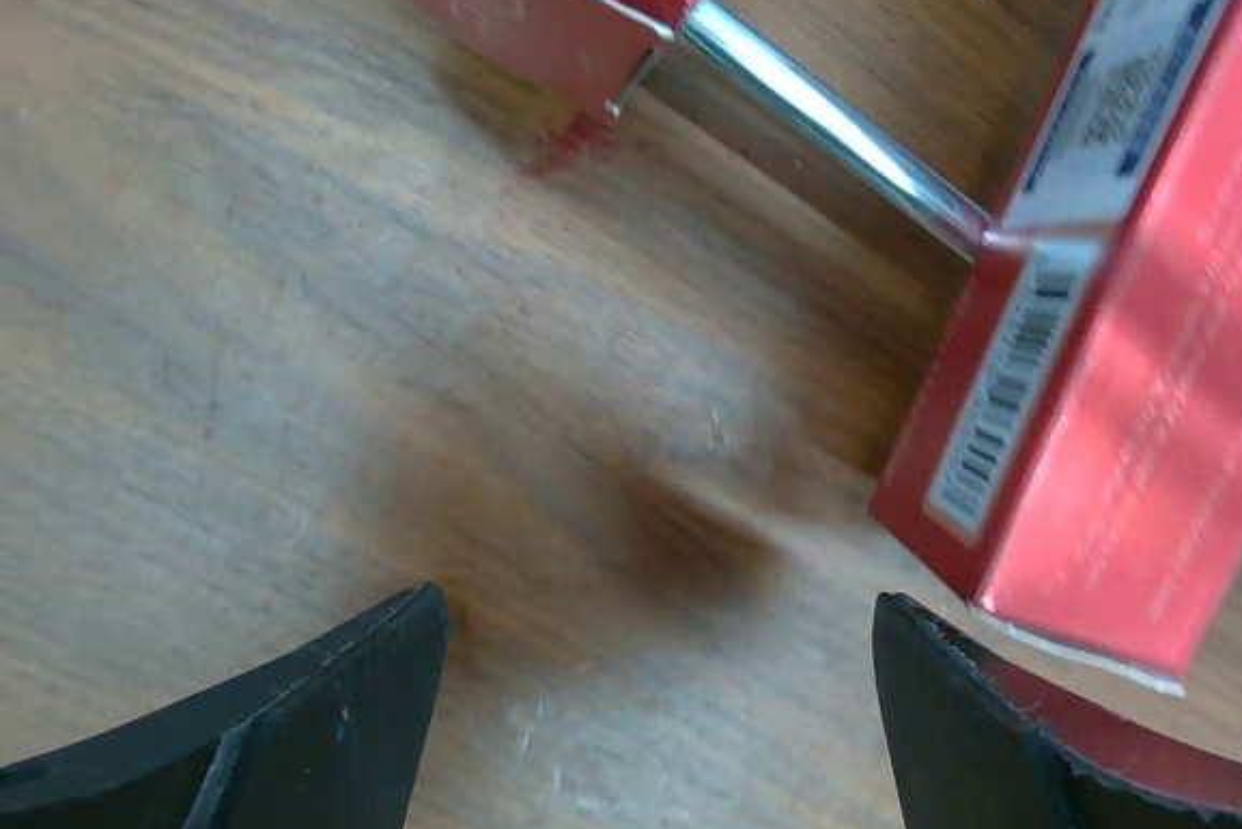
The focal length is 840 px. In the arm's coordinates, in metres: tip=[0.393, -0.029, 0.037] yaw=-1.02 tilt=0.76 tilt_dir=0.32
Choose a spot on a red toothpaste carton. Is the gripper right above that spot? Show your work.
Red toothpaste carton: pixel (1163, 360)
Going straight down, the gripper lands at: (636, 584)
Gap right in the picture ≈ 0.059 m
Gap up in the picture ≈ 0.044 m
Picture right, in the arm's axes = (cos(yaw), sin(yaw)) = (cos(-1.02), sin(-1.02)) = (0.523, -0.852)
Picture up, in the arm's axes = (-sin(yaw), cos(yaw)) = (0.852, 0.523)
Move = gap right × picture right + gap up × picture up = 0.059 × (0.523, -0.852) + 0.044 × (0.852, 0.523) = (0.068, -0.027) m
Target = tip + move = (0.393, -0.029) + (0.068, -0.027) = (0.461, -0.056) m
Length of the move = √(0.068² + (-0.027)²) = 0.073 m
Lined up (within 0.02 m)? 0.073 ≥ 0.02, so no
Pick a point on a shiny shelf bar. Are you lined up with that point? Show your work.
Shiny shelf bar: pixel (829, 128)
Going straight down, the gripper lands at: (636, 584)
Gap right in the picture ≈ 0.029 m
Gap up in the picture ≈ 0.083 m
Picture right, in the arm's axes = (cos(yaw), sin(yaw)) = (cos(-1.02), sin(-1.02)) = (0.523, -0.852)
Picture up, in the arm's axes = (-sin(yaw), cos(yaw)) = (0.852, 0.523)
Move = gap right × picture right + gap up × picture up = 0.029 × (0.523, -0.852) + 0.083 × (0.852, 0.523) = (0.086, 0.019) m
Target = tip + move = (0.393, -0.029) + (0.086, 0.019) = (0.479, -0.010) m
Length of the move = √(0.086² + 0.019²) = 0.088 m
Lined up (within 0.02 m)? 0.088 ≥ 0.02, so no
